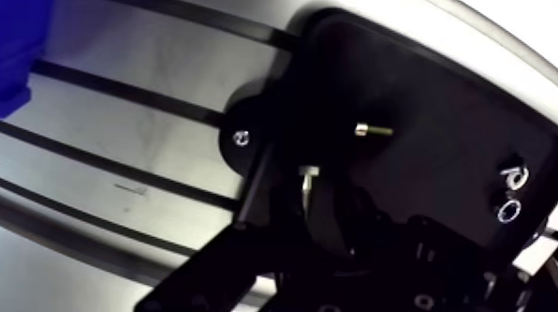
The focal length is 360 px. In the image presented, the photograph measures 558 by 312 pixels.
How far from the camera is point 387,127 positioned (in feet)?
0.59

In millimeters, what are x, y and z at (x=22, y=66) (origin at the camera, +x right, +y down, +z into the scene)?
(-127, -45, 142)

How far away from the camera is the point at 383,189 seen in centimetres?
19.9

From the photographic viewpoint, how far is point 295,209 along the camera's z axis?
146 millimetres

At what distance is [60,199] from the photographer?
210 mm

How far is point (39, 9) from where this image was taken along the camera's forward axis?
0.14 metres

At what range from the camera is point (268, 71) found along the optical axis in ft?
0.56

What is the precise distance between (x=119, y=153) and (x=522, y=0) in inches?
9.52

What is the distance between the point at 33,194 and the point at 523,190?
1.120ft

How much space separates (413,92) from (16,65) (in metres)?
0.20

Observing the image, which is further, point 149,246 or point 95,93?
point 149,246

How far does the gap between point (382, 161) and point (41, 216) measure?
23.6 cm

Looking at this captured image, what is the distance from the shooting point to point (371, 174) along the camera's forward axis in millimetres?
194

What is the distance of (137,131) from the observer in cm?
18.6

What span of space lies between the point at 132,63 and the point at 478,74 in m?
0.18

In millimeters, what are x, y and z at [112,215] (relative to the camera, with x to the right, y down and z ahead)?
(-109, 40, 216)

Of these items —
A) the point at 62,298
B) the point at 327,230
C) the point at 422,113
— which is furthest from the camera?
the point at 62,298

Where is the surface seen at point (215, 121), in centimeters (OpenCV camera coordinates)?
(-3.3, -1.8, 18.6)

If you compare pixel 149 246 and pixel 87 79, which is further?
pixel 149 246

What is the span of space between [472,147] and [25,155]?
0.28 meters

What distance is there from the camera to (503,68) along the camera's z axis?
166 millimetres

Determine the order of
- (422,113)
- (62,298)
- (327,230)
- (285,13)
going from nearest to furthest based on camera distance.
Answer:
1. (285,13)
2. (422,113)
3. (327,230)
4. (62,298)

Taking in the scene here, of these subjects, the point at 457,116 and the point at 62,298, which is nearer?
the point at 457,116
